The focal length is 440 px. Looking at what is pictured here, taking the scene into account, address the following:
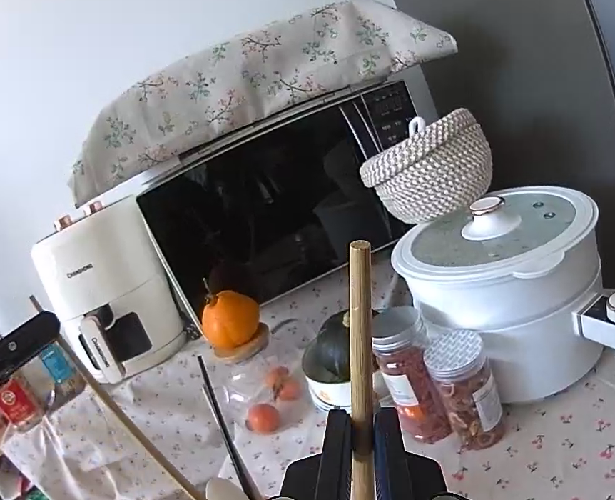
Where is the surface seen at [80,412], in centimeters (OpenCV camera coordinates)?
(-43.3, 28.1, 70.1)

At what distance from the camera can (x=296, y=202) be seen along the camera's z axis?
0.663m

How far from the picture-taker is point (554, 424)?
37.2 centimetres

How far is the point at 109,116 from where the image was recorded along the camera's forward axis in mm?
564

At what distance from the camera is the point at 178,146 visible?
58.1 centimetres

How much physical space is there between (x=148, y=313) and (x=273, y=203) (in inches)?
11.51

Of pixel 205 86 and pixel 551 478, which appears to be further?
pixel 205 86

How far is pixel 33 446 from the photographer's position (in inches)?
26.94

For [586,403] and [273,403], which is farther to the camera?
[273,403]

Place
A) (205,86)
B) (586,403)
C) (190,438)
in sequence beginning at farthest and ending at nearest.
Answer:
1. (190,438)
2. (205,86)
3. (586,403)

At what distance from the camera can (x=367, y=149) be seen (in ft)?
2.123

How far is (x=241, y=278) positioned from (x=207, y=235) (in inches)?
3.36

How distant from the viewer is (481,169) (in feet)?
1.615

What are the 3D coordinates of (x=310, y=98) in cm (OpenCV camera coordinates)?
(0.0, -22.1, 61.6)

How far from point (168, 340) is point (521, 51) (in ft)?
2.498

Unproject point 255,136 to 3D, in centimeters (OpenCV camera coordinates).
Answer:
(-7.7, -16.6, 62.5)

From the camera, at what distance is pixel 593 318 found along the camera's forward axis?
0.339m

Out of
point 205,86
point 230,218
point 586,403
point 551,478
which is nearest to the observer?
point 551,478

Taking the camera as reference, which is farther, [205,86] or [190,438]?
[190,438]

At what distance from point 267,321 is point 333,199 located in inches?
8.93

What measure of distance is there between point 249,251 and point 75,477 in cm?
57.4

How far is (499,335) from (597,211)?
0.167 m

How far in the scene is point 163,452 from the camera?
0.719 m
